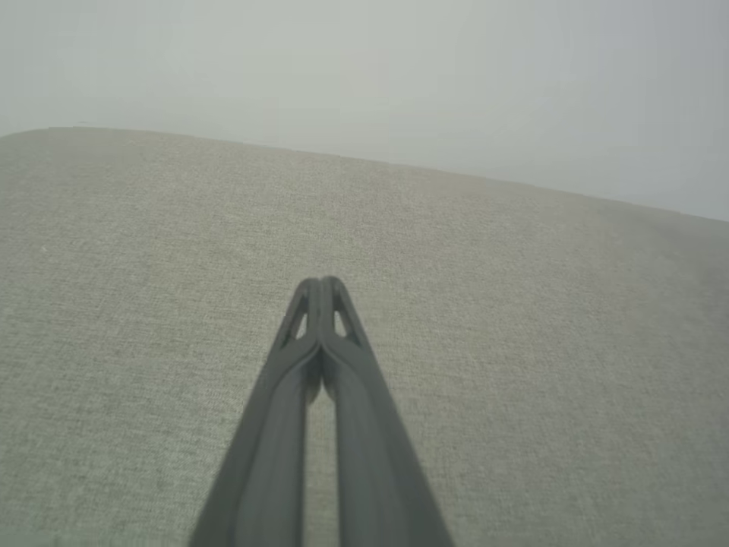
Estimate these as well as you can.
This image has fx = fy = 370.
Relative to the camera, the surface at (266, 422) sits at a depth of 2.5 inches.
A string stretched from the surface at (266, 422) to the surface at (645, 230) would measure 18.7 inches.
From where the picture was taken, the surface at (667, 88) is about 22.9 inches away.
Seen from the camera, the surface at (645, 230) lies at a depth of 16.2 inches.
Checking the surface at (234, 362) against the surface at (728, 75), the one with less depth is the surface at (234, 362).
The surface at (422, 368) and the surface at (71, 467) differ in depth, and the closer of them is the surface at (71, 467).
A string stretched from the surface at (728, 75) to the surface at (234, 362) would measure 32.1 inches.
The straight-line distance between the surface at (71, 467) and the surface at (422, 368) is 6.7 inches.
